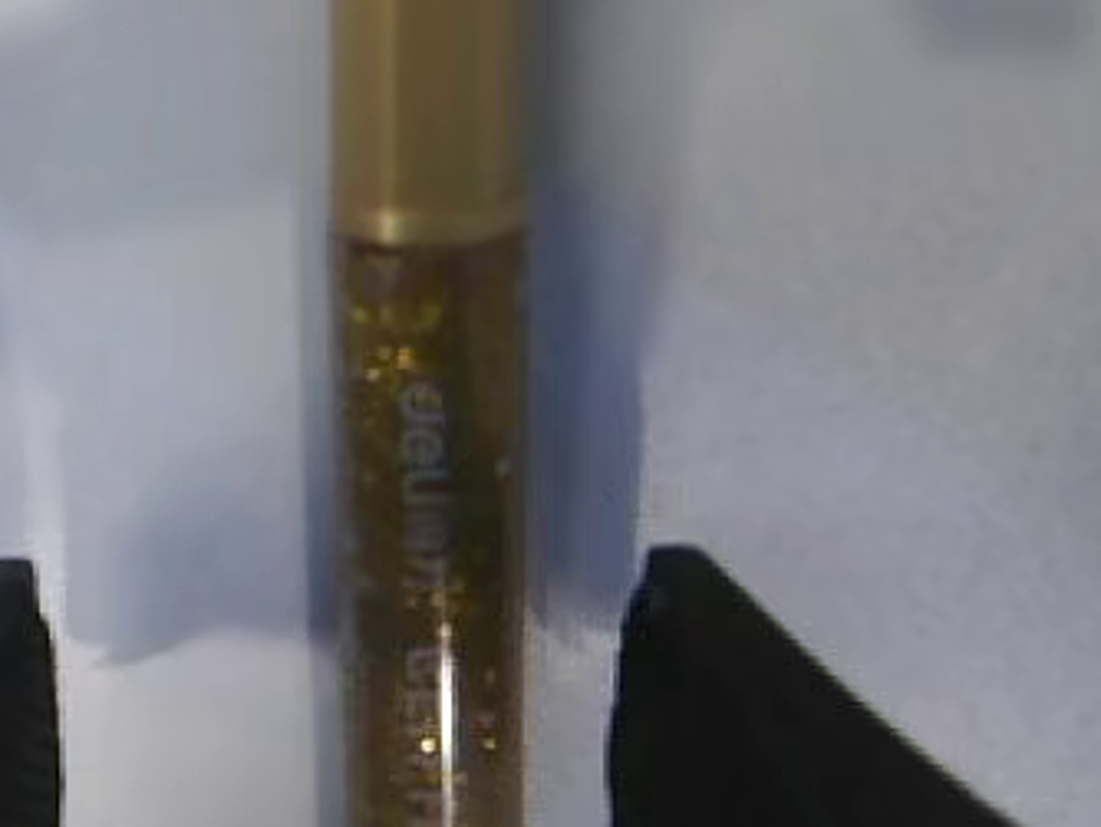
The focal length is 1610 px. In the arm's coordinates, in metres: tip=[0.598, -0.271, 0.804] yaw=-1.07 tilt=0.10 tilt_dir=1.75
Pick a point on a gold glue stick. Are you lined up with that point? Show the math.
Gold glue stick: at (430, 522)
Where the gripper would land: (326, 599)
Gap right in the picture ≈ 0.008 m
Gap up in the picture ≈ 0.010 m
Picture right, in the arm's axes = (cos(yaw), sin(yaw)) = (cos(-1.07), sin(-1.07)) = (0.480, -0.877)
Picture up, in the arm's axes = (-sin(yaw), cos(yaw)) = (0.877, 0.480)
Move = gap right × picture right + gap up × picture up = 0.008 × (0.480, -0.877) + 0.010 × (0.877, 0.480) = (0.013, -0.002) m
Goal = tip + move = (0.598, -0.271) + (0.013, -0.002) = (0.611, -0.273) m
Distance to move = √(0.013² + (-0.002)²) = 0.013 m
Lined up (within 0.02 m)? 0.013 < 0.02, so yes
